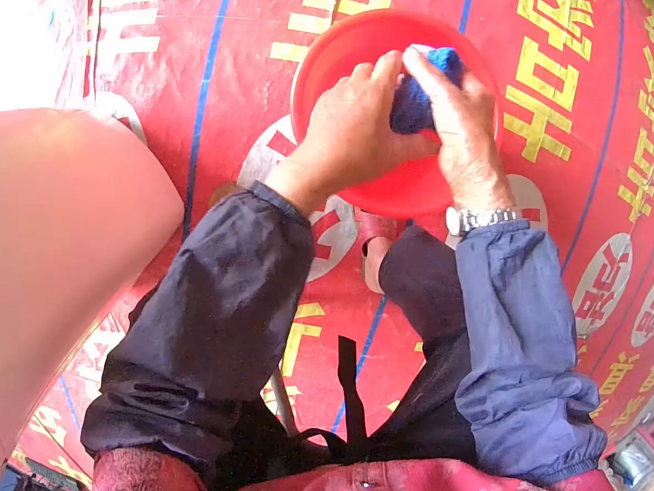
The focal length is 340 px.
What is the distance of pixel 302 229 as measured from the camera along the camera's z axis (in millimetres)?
231

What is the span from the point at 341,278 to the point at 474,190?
59.2 centimetres

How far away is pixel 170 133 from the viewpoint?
672 millimetres

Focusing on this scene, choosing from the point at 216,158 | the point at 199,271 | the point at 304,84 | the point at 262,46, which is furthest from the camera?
the point at 216,158

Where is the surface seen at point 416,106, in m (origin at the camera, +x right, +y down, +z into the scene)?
(0.076, -0.121, 0.268)

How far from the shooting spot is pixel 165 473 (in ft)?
0.522

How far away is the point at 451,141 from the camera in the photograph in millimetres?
247

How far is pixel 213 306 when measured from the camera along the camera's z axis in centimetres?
21.3

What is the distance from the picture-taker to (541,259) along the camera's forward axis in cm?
22.8

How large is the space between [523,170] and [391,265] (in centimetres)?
45.7

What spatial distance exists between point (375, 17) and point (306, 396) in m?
0.953

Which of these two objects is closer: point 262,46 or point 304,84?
point 304,84

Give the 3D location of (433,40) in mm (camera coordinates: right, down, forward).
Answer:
(143, -283, 386)

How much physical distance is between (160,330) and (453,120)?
0.854 feet

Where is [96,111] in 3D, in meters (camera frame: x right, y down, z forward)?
(-0.536, -0.334, 0.622)

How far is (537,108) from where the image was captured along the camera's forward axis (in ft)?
2.241

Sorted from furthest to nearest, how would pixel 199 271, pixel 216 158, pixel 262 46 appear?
1. pixel 216 158
2. pixel 262 46
3. pixel 199 271

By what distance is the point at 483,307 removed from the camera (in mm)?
235

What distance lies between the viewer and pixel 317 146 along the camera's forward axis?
0.242 metres

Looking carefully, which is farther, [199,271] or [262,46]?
[262,46]

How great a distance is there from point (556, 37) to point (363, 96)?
0.818 meters

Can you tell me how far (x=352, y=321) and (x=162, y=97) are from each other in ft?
2.315
